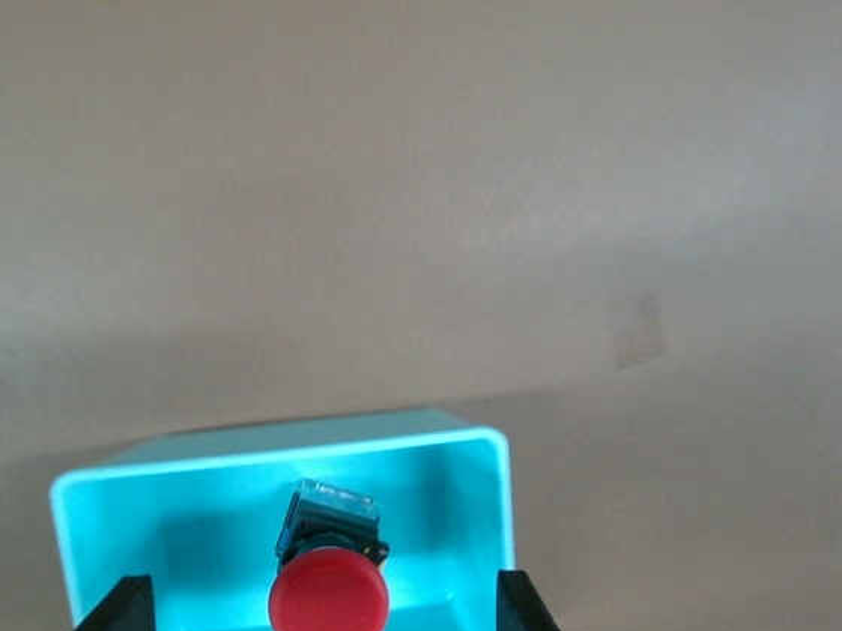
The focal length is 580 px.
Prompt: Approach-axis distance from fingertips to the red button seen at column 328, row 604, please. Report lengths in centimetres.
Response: approx. 1.3 cm

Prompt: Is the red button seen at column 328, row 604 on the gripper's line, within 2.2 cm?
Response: yes

